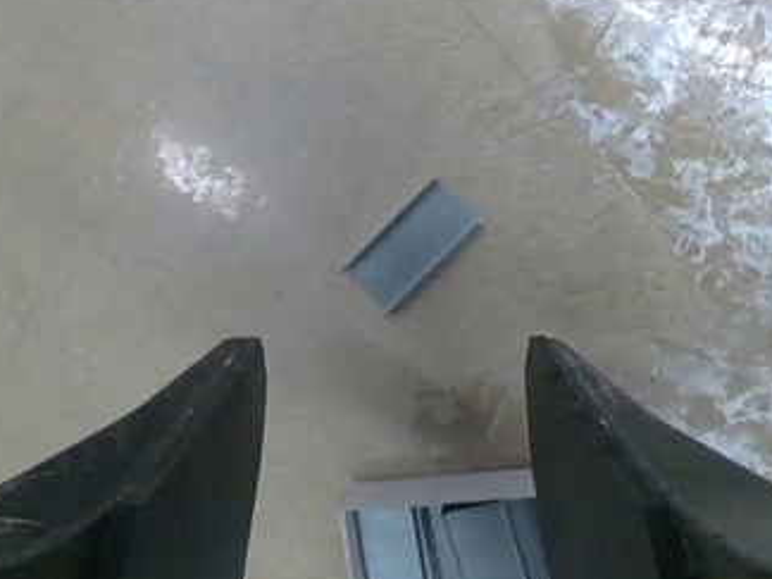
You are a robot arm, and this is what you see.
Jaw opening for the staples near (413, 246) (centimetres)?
1.4cm
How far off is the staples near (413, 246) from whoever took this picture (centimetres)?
18.8cm
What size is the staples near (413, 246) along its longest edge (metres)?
0.027m
